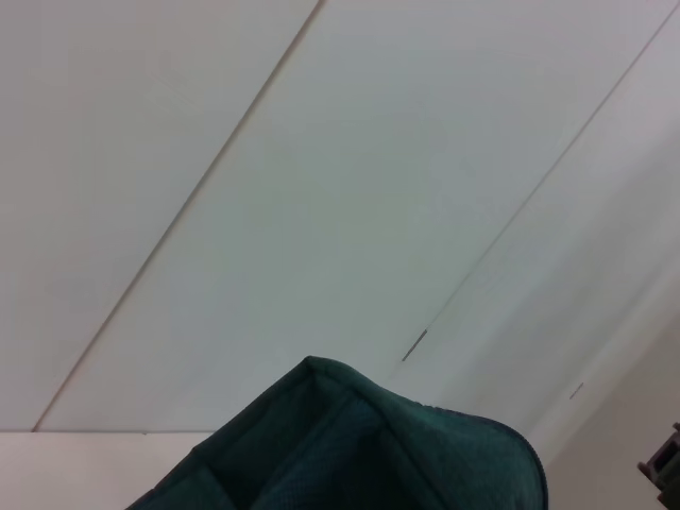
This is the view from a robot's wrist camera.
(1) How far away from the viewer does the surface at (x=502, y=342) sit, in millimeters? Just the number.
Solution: 851
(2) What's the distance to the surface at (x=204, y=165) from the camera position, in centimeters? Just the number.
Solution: 36.5
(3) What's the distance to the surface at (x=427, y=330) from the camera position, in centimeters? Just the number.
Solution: 68.5
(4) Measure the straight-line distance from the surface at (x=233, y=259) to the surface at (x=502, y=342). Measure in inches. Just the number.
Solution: 20.7
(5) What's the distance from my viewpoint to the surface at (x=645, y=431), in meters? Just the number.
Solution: 1.541
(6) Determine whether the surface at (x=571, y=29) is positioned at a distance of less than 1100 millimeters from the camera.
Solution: yes
